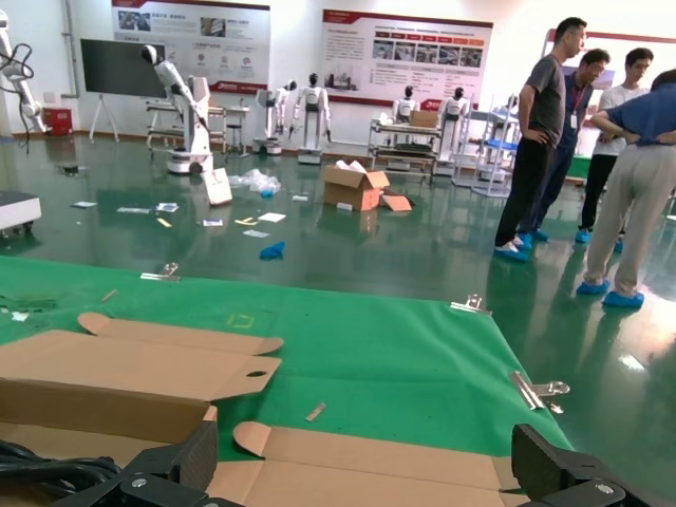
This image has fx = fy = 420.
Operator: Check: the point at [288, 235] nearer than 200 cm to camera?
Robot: no
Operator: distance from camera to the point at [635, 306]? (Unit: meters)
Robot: 2.660 m.
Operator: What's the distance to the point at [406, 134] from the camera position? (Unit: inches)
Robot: Close to 238.6 in.
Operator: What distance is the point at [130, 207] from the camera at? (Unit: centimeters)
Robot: 372.7 cm or so.
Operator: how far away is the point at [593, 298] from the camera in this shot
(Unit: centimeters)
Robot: 276.3 cm, roughly.
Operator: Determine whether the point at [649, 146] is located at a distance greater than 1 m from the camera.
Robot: yes
